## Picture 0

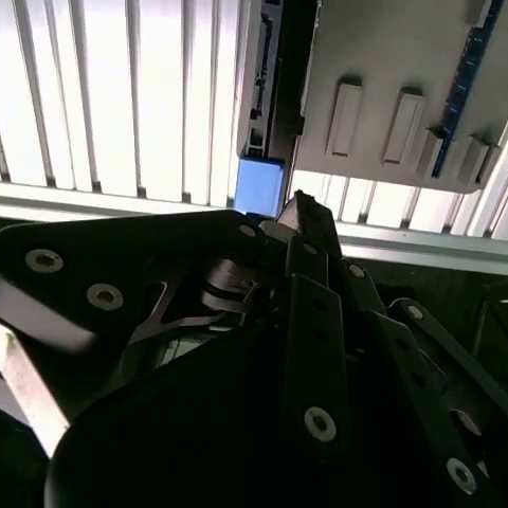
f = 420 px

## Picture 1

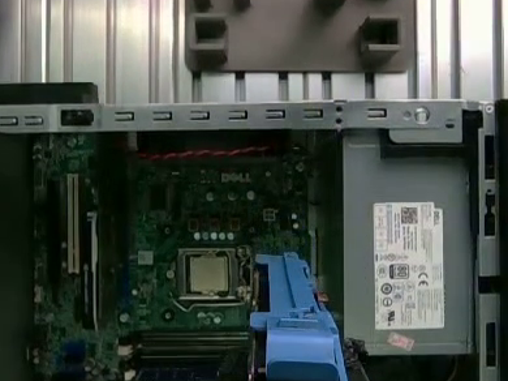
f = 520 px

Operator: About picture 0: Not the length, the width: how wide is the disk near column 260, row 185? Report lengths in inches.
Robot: Approximately 0.8 inches.
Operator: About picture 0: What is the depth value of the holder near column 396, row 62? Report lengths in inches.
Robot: Approximately 11.9 inches.
